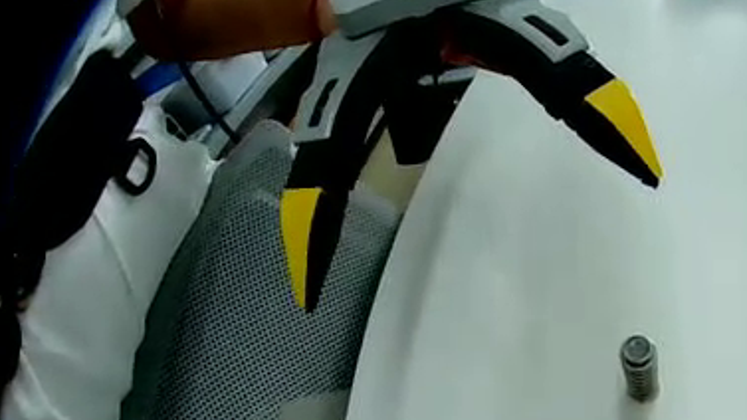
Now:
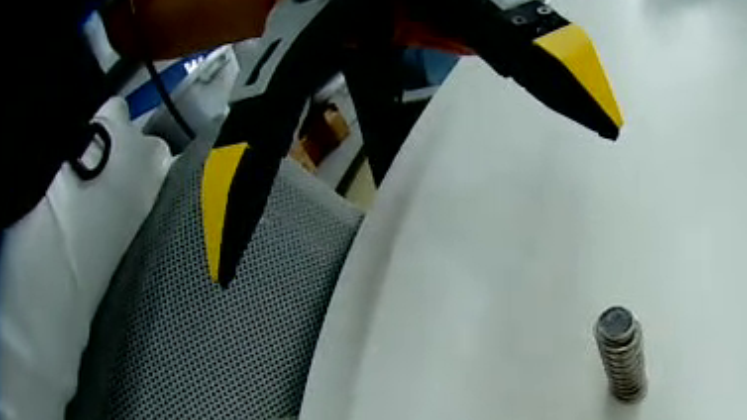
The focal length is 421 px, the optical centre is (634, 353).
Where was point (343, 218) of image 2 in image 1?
[383, 218]
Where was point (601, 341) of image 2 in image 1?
[624, 362]
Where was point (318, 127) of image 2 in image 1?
hidden
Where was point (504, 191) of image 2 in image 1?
[536, 201]
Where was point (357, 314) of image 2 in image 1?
[400, 312]
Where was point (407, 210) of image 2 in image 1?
[444, 214]
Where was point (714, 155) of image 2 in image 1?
[730, 175]
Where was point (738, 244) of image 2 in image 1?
[746, 264]
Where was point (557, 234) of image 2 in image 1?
[586, 248]
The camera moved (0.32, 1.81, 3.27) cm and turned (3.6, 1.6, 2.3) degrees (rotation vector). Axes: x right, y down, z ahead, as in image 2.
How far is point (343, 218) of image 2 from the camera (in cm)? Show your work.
In image 1: (383, 218)
Lens distortion: too large to triangulate
Estimated depth ≈ 24.2 cm
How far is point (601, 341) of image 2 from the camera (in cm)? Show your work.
In image 1: (624, 362)
Lens distortion: small
Without the rotation = (624, 362) rotated by (-3.6, -1.6, -2.3) degrees = (613, 389)
Shift in y = 389 - 341 = 48 px
Pixels from centre = 389 - 353 = 36 px
Depth = (focal length * move down - pixels from centre * move ahead) / shift = (421 * 1.81 - 36 * 3.27) / 48 = (762.01 - 117.72) / 48 = 644.29 / 48 = 13.4 cm
